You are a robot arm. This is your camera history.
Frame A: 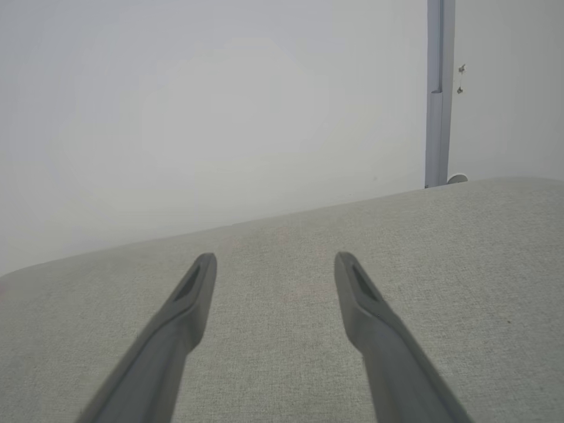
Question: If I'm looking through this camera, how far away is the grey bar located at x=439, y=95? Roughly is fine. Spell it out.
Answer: fifty-nine centimetres

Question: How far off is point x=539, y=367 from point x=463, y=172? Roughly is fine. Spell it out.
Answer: fifty-seven centimetres

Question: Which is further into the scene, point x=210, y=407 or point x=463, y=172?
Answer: point x=463, y=172

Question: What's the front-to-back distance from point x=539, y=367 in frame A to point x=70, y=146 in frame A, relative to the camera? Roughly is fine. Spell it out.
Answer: thirty-eight centimetres

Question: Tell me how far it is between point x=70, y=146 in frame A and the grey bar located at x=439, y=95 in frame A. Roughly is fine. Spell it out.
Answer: seventy-six centimetres

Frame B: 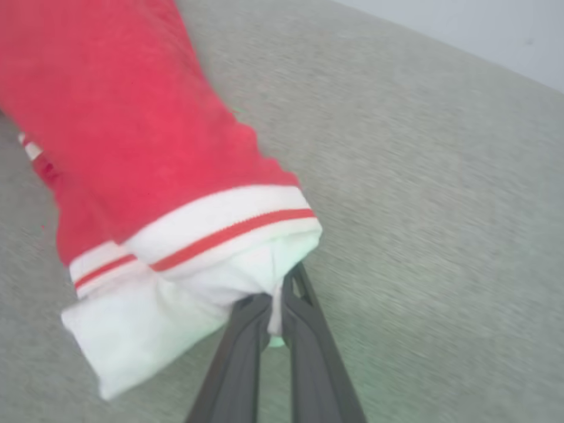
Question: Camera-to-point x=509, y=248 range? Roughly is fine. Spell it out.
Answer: seventeen centimetres

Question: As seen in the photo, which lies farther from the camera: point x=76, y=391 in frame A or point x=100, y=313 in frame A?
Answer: point x=100, y=313 in frame A

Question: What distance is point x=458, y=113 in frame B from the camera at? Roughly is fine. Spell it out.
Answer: twenty-two centimetres

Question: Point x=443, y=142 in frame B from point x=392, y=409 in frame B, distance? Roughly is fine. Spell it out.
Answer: sixteen centimetres

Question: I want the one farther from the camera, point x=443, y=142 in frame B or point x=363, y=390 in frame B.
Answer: point x=443, y=142 in frame B

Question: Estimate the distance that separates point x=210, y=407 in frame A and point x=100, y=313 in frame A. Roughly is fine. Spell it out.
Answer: twenty-two centimetres

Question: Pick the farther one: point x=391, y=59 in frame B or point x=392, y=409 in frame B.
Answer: point x=391, y=59 in frame B

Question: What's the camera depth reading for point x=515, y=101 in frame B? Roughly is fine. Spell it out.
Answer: twenty-four centimetres

